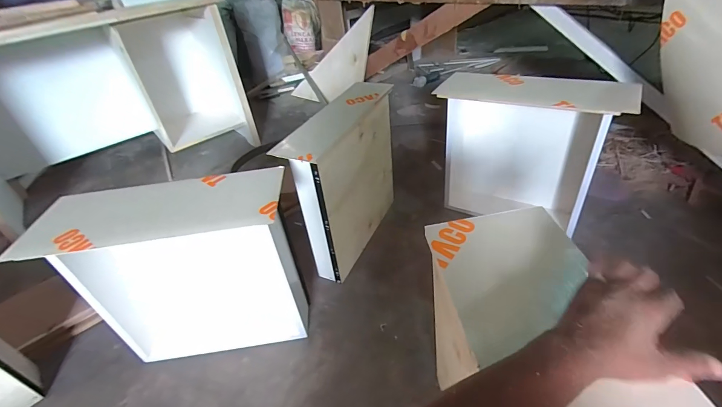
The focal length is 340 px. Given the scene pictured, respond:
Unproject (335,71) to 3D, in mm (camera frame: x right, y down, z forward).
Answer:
(-173, -908, 2374)

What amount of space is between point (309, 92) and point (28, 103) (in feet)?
5.248

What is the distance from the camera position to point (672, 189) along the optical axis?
4.206 feet

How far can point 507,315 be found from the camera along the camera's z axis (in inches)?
16.78

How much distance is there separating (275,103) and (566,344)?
2.781 metres

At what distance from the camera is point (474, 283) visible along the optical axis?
45.9 centimetres

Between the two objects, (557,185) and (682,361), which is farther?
(557,185)

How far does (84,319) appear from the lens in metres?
1.083

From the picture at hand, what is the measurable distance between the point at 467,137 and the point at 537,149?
0.239 meters

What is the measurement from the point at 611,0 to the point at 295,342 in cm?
145.2

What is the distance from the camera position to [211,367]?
3.074 ft

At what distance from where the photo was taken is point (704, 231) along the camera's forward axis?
1.095 meters

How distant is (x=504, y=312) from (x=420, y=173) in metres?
1.203

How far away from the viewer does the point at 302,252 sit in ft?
4.587

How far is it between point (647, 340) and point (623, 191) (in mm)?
1250

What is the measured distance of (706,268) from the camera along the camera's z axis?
39.01 inches

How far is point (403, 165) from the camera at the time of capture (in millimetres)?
1675

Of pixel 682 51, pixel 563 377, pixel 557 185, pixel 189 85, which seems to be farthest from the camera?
pixel 189 85

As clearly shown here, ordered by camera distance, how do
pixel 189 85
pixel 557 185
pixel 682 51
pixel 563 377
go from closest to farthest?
1. pixel 563 377
2. pixel 682 51
3. pixel 557 185
4. pixel 189 85

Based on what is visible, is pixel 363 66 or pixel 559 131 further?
pixel 363 66

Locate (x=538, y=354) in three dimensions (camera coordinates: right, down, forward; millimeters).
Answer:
(167, 142, 323)

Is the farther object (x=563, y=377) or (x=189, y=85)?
(x=189, y=85)

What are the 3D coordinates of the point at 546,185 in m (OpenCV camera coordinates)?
(0.640, -0.061, 1.184)
